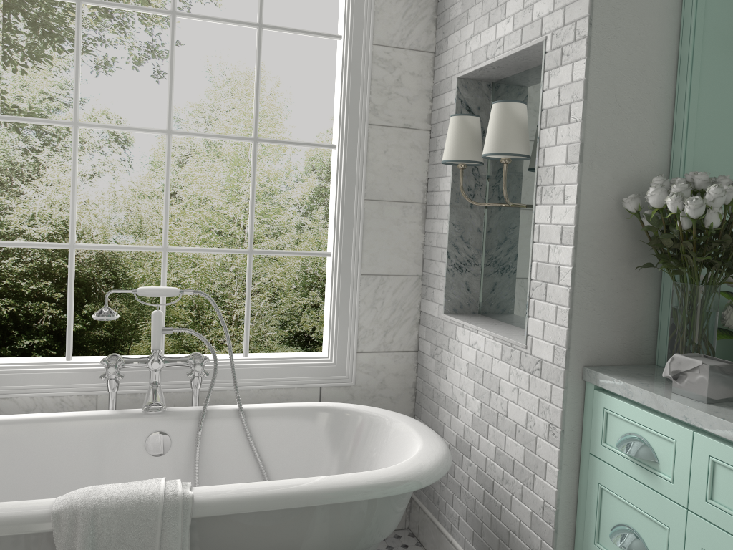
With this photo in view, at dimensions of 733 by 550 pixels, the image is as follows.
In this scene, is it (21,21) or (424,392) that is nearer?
(424,392)

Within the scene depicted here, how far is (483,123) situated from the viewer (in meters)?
2.95

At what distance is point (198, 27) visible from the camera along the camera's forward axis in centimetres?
765

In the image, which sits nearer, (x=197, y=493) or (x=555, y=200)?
(x=197, y=493)

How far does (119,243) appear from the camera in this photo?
7.52 meters

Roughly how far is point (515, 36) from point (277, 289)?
6115 millimetres

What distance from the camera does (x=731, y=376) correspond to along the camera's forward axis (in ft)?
5.70

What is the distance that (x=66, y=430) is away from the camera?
247 cm

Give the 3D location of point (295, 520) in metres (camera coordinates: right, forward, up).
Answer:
(-0.22, 1.99, -0.86)

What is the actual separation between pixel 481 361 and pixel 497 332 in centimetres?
16

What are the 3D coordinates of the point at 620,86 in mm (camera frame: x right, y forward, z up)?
(830, 2069, 528)

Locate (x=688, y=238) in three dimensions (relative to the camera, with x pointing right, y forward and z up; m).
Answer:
(1.03, 2.03, 0.03)

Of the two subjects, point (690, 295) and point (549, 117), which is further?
point (549, 117)

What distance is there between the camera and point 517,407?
2333 millimetres

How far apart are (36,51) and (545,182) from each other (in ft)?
22.4

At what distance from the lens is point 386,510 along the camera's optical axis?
2142 millimetres

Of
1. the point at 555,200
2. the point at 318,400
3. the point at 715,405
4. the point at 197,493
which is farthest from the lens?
the point at 318,400

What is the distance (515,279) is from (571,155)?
2.56ft

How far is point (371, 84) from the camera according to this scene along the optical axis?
306 centimetres

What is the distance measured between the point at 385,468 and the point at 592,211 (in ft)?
3.58

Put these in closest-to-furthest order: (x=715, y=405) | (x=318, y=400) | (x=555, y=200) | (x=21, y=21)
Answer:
(x=715, y=405) < (x=555, y=200) < (x=318, y=400) < (x=21, y=21)

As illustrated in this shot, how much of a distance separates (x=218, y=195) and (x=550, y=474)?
638cm

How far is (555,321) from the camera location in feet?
6.99
